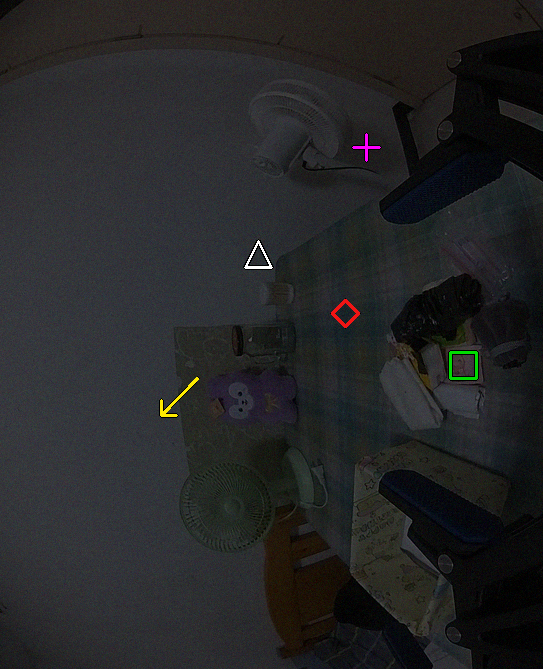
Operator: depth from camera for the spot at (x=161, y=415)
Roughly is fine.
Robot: 70 centimeters
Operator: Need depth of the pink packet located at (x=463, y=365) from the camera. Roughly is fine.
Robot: 25 centimeters
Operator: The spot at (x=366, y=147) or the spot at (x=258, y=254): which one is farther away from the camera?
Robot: the spot at (x=366, y=147)
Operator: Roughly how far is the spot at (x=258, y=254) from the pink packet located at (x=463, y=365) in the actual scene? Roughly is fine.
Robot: 63 centimeters
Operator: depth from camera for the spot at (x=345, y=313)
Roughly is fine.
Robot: 48 centimeters
